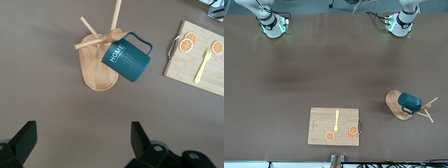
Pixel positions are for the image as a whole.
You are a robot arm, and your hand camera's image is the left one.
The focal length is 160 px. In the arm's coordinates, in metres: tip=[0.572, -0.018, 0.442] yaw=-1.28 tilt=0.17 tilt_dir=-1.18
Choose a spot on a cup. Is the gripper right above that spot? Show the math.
Cup: at (127, 59)
Going straight down, the gripper lands at: (71, 78)
Error right in the picture ≈ 0.122 m
Error up in the picture ≈ 0.071 m
Picture right, in the arm's axes = (cos(yaw), sin(yaw)) = (cos(-1.28), sin(-1.28)) = (0.287, -0.958)
Picture up, in the arm's axes = (-sin(yaw), cos(yaw)) = (0.958, 0.287)
Move = error right * picture right + error up * picture up = 0.122 * (0.287, -0.958) + 0.071 * (0.958, 0.287) = (0.103, -0.096) m
New position = tip + move = (0.572, -0.018) + (0.103, -0.096) = (0.675, -0.114) m
Distance to move = sqrt(0.103^2 + (-0.096)^2) = 0.141 m
Lined up (within 0.02 m)? 0.141 >= 0.02, so no
